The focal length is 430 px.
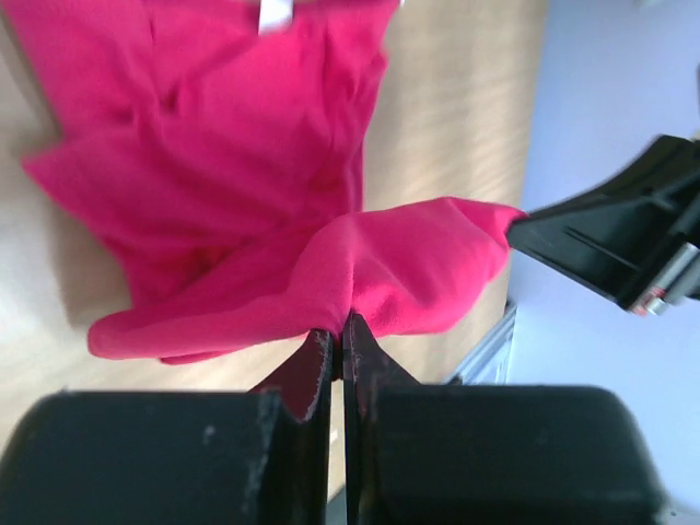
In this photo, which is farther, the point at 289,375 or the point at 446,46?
the point at 446,46

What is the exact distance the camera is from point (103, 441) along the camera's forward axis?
3.1 centimetres

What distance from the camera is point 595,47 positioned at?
0.55m

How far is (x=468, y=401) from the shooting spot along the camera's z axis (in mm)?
34

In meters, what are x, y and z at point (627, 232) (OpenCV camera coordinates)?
(0.164, -0.019, 0.252)

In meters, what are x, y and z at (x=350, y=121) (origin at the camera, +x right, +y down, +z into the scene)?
(0.000, -0.104, 0.311)

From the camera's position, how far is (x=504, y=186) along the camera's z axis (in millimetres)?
597

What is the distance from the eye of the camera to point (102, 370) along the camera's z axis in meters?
0.25

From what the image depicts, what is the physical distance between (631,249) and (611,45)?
1.400ft

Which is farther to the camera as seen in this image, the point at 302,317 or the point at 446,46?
the point at 446,46

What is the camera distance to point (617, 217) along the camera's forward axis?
0.25 m

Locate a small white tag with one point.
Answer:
(273, 13)

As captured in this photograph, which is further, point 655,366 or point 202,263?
point 655,366

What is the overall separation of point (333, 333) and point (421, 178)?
1.121 feet

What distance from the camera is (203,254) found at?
0.859 feet

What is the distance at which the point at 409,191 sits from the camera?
428 millimetres

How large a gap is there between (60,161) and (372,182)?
24.0 centimetres

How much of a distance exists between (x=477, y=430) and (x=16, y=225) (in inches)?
9.20
